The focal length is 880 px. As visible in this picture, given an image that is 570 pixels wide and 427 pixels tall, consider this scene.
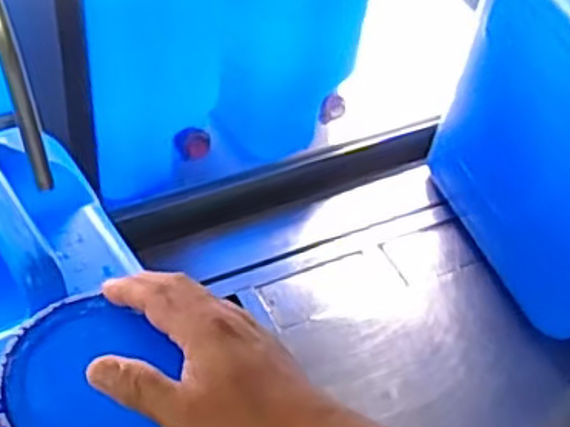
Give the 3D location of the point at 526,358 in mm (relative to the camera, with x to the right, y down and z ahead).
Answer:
(272, 165, 995)

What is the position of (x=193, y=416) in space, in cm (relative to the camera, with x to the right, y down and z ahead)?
(-4.5, 10.0, 42.2)

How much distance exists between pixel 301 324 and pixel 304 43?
1.109 ft

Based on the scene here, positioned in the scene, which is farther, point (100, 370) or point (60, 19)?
point (60, 19)

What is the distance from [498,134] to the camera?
97.0cm

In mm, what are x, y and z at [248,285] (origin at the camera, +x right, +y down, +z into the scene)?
(-43, 86, 1026)

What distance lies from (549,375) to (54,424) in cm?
67.6

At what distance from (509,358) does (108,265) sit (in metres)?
0.56

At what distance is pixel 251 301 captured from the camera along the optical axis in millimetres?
1009

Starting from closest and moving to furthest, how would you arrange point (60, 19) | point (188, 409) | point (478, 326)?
point (188, 409) → point (60, 19) → point (478, 326)

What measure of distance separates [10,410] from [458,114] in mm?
730

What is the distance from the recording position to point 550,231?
93.3 centimetres

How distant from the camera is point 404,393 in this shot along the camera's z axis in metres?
0.96

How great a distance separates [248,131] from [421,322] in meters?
0.33

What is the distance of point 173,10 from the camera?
37.03 inches

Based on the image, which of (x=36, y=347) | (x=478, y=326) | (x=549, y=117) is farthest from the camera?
(x=478, y=326)

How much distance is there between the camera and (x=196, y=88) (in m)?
1.04

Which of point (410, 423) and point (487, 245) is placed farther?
point (487, 245)

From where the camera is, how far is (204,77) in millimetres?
1037

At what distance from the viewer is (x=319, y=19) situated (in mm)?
1058

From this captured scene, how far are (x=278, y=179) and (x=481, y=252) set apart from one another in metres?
0.27

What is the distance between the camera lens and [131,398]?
42.5 centimetres

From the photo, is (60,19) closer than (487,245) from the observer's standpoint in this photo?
Yes
